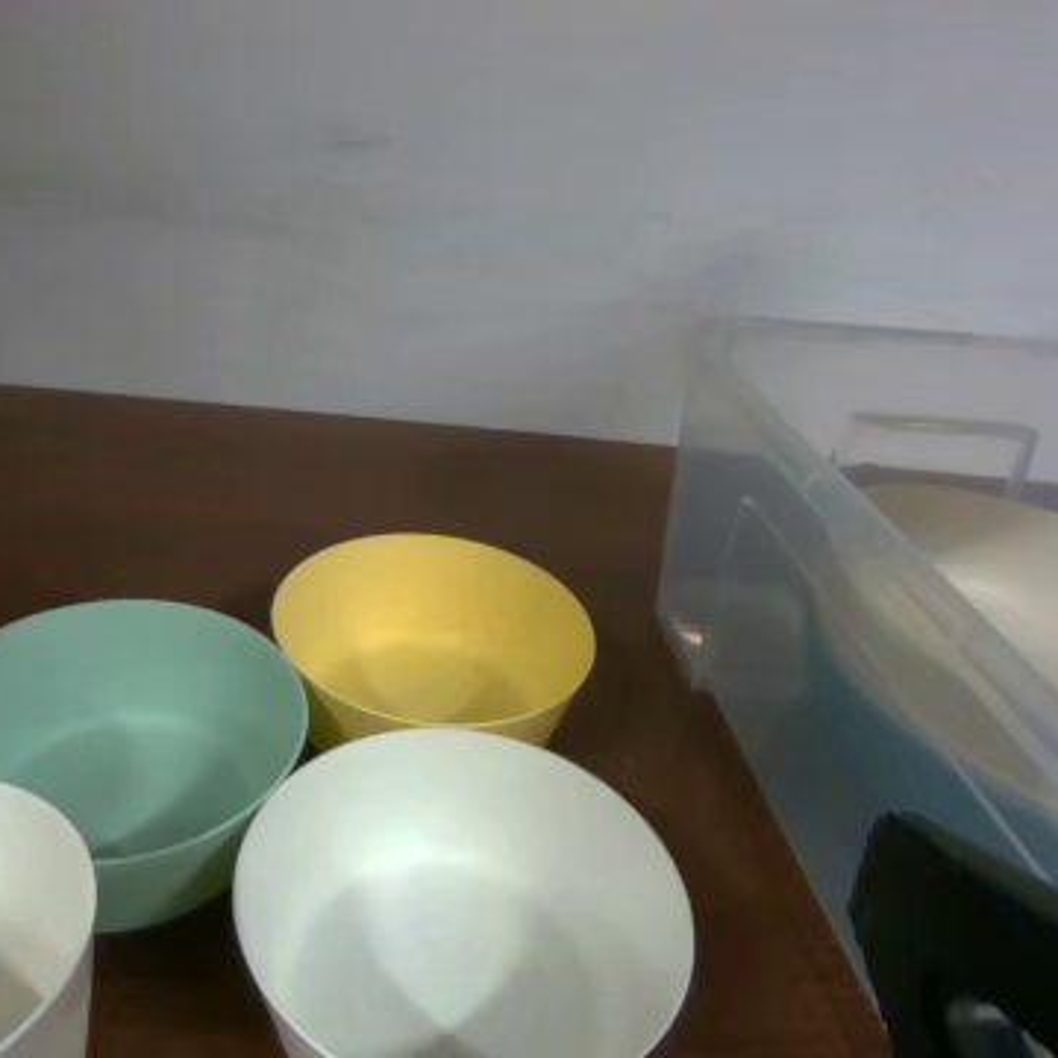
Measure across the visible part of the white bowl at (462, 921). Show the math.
Real span ≈ 11.6 cm
Opposite edges: (236, 893), (686, 893)
Span in the image = 686 − 236 = 450 px
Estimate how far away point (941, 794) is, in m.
0.237
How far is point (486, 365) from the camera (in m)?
0.608
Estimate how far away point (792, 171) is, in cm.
54.8
